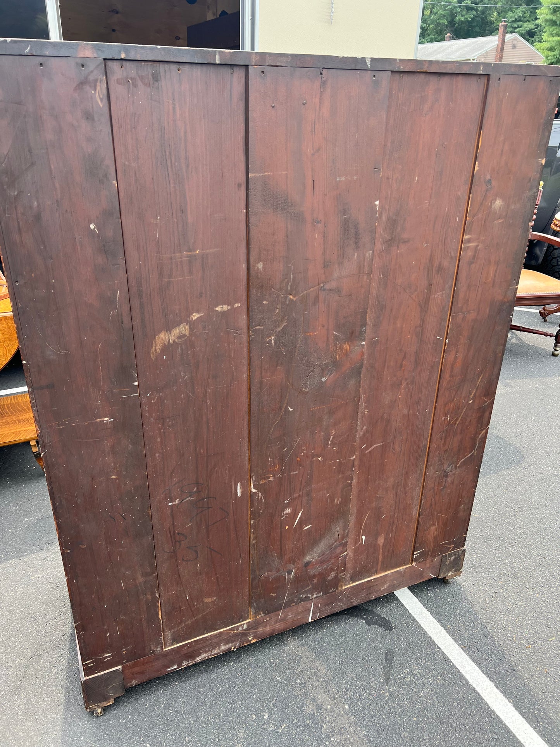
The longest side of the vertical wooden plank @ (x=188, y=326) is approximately 127 cm.
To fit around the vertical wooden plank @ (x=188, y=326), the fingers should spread 25 cm.
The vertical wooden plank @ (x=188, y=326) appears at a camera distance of 149 cm.
